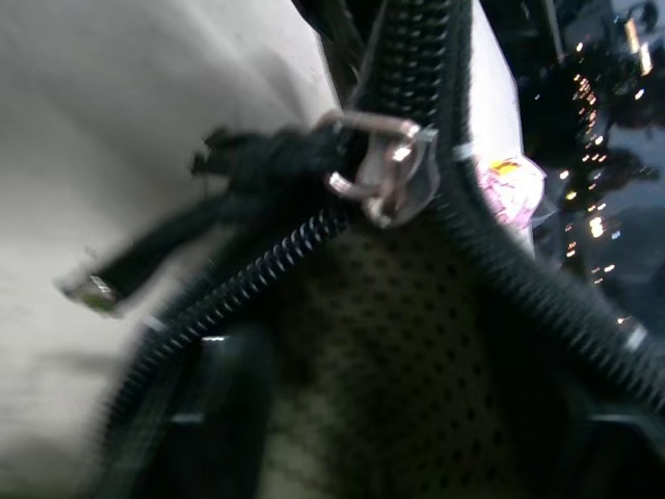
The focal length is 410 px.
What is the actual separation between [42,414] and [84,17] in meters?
0.108

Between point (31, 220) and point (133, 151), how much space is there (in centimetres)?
3.6

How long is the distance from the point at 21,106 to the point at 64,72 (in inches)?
0.65

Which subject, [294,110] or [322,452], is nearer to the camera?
[322,452]

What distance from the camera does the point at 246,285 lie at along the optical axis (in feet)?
0.221

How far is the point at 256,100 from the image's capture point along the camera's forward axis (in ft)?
0.571

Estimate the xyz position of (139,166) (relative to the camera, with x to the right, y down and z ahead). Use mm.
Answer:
(-56, -25, 122)

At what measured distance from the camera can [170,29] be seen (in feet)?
0.467

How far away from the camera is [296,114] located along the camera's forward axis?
19.7 cm

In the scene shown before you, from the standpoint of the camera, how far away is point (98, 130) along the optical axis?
11.4cm

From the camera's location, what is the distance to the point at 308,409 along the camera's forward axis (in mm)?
103

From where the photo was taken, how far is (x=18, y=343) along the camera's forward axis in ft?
0.296

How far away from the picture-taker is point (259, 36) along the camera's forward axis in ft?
0.604

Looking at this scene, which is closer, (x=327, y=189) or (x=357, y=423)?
(x=327, y=189)

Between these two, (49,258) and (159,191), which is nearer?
(49,258)

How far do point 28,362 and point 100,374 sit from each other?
0.053 feet

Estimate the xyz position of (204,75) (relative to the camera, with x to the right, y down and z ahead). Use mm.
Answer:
(-45, -66, 151)

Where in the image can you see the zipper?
(386, 173)
